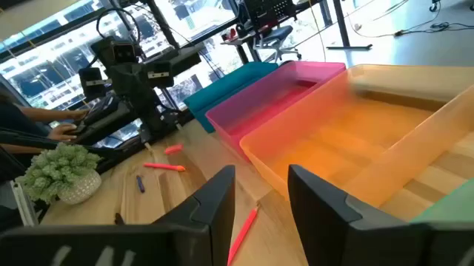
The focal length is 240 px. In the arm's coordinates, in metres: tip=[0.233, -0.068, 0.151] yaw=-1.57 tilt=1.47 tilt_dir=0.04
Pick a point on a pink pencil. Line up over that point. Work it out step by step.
Pink pencil: at (235, 248)
Going straight down, the gripper lands: below the image
Gap right in the image: about -0.092 m
Gap up in the image: about 0.106 m
Image right, in the arm's axes = (cos(yaw), sin(yaw)) = (cos(-1.57), sin(-1.57)) = (0.001, -1.000)
Image up, in the arm's axes = (-sin(yaw), cos(yaw)) = (1.000, 0.001)
Move = gap right * image right + gap up * image up = -0.092 * (0.001, -1.000) + 0.106 * (1.000, 0.001) = (0.106, 0.092) m
Target = tip + move = (0.233, -0.068) + (0.106, 0.092) = (0.339, 0.024) m
Length of the move = sqrt(0.106^2 + 0.092^2) = 0.140 m
Already lined up (within 0.02 m)? 0.140 >= 0.02, so no
